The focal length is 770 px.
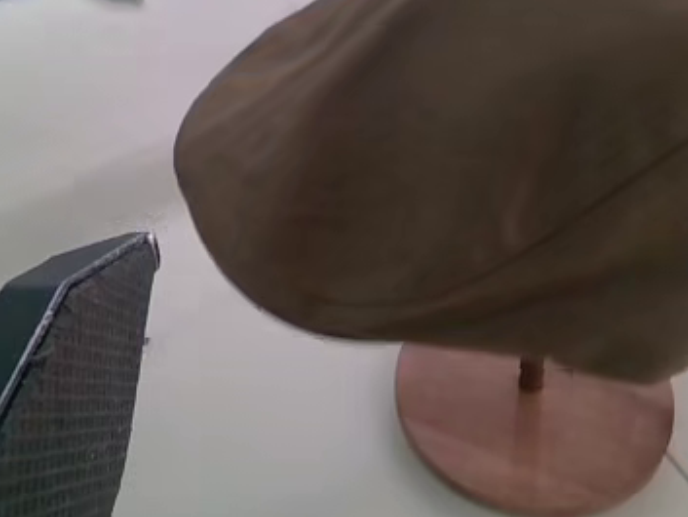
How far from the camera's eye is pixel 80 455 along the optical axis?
0.077 meters

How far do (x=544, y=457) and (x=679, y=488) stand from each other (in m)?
0.060

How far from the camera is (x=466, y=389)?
38.8 cm

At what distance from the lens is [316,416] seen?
390 millimetres

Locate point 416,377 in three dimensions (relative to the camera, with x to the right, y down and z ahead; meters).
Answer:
(0.036, 0.060, 0.394)

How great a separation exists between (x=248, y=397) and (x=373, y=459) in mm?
72

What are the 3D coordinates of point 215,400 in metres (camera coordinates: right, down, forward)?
(-0.066, 0.073, 0.397)

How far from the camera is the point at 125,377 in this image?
0.091m

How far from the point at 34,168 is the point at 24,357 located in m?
0.545

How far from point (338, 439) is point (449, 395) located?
0.194 feet

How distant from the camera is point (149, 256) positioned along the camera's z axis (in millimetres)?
100

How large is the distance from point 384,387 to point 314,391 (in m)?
0.036

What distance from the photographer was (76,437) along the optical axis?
75 millimetres

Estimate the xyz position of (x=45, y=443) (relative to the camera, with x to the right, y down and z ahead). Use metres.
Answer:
(-0.027, 0.017, 0.069)

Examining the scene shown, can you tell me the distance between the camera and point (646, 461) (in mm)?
360

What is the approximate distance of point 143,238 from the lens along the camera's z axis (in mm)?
98

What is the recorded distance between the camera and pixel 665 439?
366mm
